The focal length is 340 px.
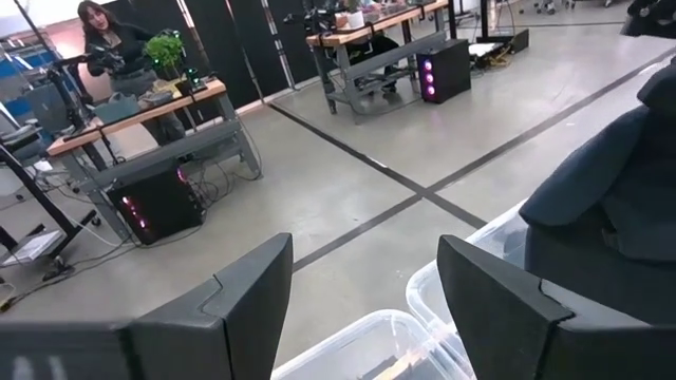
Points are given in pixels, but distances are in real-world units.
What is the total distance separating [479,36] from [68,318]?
4.627m

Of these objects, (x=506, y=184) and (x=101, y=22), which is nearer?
(x=506, y=184)

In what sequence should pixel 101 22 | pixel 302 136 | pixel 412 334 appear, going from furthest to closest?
pixel 302 136 → pixel 101 22 → pixel 412 334

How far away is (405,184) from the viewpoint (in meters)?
2.303

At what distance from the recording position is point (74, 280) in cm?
239.7

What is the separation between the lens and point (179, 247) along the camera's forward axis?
2.415 m

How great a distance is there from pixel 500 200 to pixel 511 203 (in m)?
0.068

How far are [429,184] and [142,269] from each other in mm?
2004

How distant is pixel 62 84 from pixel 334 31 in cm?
224.6

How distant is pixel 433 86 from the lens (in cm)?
321.4

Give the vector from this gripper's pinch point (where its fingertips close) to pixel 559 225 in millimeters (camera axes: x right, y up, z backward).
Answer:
(171, -8, -171)

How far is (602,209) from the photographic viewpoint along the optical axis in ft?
0.891

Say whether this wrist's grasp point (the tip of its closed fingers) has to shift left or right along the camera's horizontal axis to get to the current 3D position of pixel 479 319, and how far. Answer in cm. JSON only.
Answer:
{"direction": "right", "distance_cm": 2.4}

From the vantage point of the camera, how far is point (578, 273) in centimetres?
27.7

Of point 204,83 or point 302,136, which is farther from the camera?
point 302,136

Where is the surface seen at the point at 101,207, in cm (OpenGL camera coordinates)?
(-176.0, -10.6, -249.9)

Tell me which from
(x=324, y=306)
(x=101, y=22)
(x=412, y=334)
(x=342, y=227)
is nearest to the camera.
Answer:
(x=412, y=334)

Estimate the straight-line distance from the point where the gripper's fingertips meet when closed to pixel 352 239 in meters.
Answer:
1.886

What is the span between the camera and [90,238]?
279.4 centimetres

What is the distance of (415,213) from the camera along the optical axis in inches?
79.23

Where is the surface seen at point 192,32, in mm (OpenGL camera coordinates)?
(-1832, 1999, -4210)

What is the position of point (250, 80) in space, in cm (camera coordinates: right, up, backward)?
(-125.0, 157.1, -476.6)

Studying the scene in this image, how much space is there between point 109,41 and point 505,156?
312.9cm

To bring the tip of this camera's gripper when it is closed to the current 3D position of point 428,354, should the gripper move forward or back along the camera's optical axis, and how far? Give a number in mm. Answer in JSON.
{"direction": "forward", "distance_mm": 150}

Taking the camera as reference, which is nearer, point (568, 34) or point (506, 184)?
point (506, 184)

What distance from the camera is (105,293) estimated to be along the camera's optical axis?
85.51 inches

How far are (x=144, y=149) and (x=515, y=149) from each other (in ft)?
9.414
